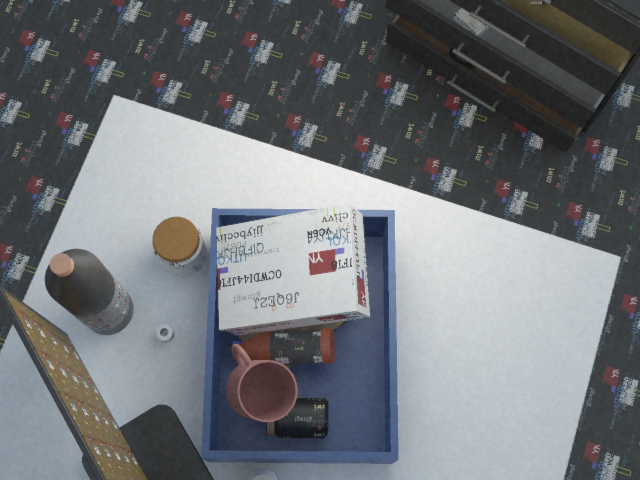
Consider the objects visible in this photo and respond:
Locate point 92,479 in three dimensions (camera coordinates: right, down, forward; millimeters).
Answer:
(-369, 389, 1510)

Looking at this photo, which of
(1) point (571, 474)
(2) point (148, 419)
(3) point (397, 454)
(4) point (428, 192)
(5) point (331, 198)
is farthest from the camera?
(4) point (428, 192)

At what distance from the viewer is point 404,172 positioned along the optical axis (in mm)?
2635

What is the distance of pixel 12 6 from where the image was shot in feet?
9.115

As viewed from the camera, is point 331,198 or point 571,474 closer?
point 331,198

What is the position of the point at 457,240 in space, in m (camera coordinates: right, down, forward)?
(0.242, 0.001, 1.636)

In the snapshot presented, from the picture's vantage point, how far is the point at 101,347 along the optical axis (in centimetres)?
158.0

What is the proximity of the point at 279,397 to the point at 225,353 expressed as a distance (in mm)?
141

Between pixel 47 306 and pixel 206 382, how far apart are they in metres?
0.348

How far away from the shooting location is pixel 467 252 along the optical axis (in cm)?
163.0

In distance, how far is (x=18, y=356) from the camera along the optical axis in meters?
1.576

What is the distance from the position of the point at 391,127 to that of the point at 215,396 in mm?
1362

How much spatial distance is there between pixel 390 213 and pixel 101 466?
63.1cm

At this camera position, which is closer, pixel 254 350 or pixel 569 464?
pixel 254 350

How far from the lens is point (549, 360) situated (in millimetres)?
1577

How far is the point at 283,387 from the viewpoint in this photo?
1.477 meters

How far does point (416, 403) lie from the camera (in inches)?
61.26
